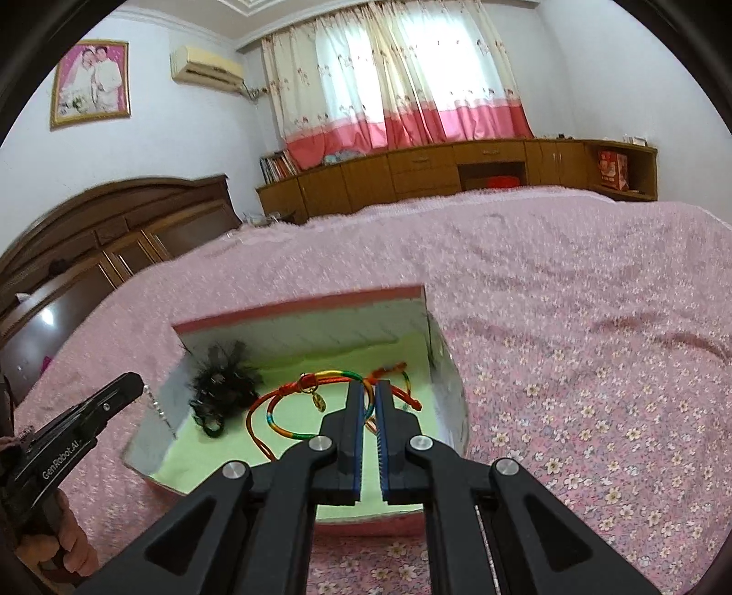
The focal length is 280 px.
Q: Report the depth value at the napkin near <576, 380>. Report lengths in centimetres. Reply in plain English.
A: I don't see a napkin.
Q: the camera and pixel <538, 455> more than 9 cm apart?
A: Yes.
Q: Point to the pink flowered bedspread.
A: <572, 366>
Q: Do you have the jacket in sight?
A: No.
